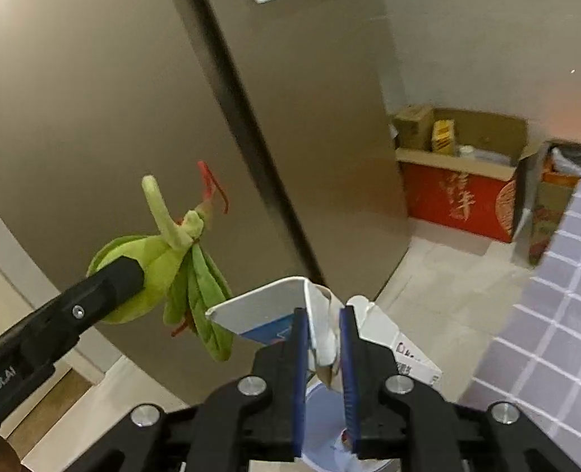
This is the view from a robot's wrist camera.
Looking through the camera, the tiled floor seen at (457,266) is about 110.7 cm away.
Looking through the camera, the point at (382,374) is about 8.2 cm away.
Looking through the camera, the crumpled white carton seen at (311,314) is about 11.3 cm away.
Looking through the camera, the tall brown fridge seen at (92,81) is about 40.8 cm away.
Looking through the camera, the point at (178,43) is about 47.7 cm away.
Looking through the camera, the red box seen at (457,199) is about 112.8 cm away.
